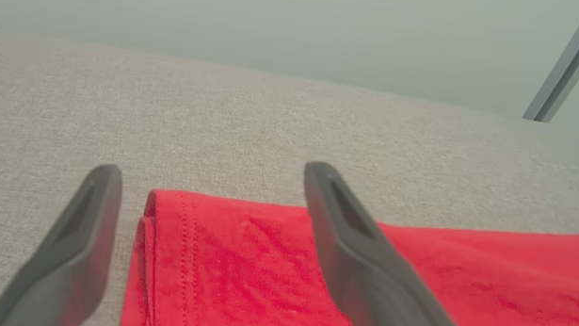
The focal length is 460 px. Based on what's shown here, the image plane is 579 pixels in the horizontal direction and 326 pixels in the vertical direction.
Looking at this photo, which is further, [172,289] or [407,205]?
[407,205]

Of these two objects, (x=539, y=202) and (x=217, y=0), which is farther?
(x=217, y=0)

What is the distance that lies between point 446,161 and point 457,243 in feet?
0.389

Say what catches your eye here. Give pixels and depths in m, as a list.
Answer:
- red garment (464, 293): 0.247 m

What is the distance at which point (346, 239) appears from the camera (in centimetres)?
8.5

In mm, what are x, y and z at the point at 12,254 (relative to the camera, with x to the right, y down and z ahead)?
(-127, 43, 202)

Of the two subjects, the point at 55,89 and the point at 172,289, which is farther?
the point at 55,89

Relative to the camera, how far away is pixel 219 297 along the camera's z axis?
8.09 inches

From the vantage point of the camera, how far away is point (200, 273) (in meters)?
0.207

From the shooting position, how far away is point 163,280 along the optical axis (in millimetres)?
199

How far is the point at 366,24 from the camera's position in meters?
0.742

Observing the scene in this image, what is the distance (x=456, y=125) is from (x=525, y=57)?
46.3 cm

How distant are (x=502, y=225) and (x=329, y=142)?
0.123 meters

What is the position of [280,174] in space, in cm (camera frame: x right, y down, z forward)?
(-0.7, 0.8, 30.5)

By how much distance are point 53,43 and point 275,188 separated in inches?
10.43

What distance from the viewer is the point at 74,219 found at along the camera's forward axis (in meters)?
0.082

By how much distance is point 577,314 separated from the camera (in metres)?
0.255

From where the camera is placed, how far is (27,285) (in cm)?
6.8
